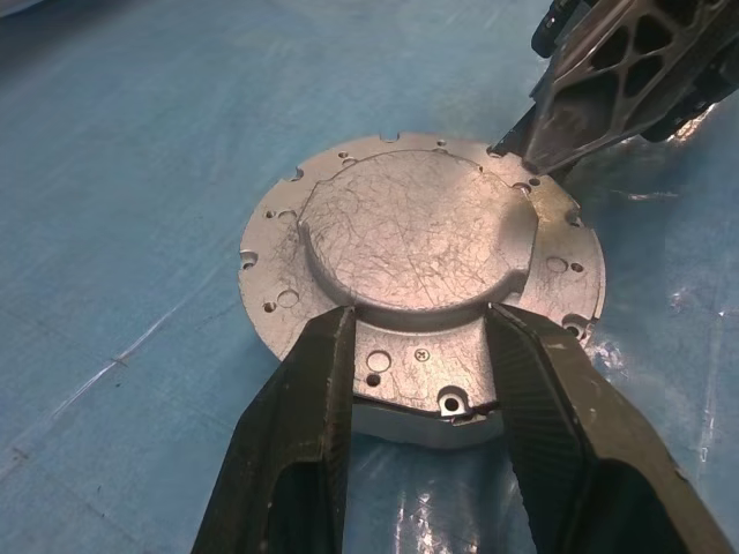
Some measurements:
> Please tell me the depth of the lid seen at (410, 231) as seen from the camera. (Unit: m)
0.106 m.
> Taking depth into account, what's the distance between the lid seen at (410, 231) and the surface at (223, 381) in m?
0.081 m.
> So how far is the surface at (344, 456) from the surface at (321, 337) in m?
0.020 m.
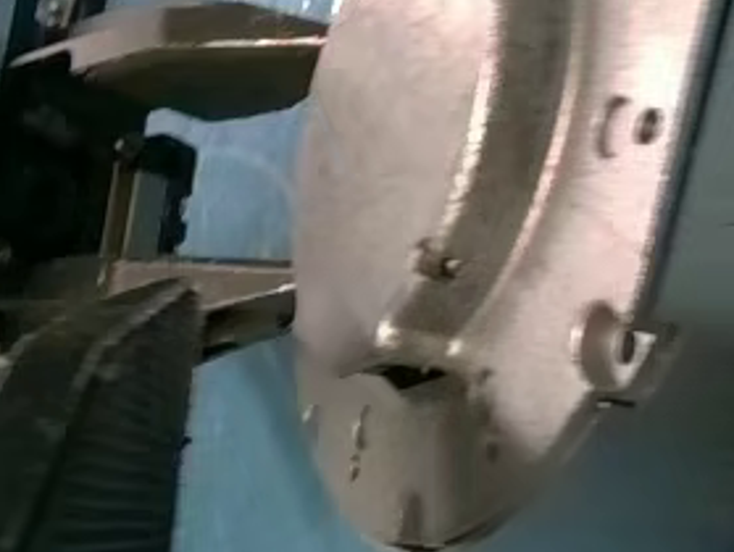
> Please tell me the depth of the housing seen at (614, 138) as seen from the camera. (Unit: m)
0.085 m.
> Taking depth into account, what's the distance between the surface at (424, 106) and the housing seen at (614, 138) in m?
0.023 m.
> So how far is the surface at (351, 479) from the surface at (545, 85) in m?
0.054 m.
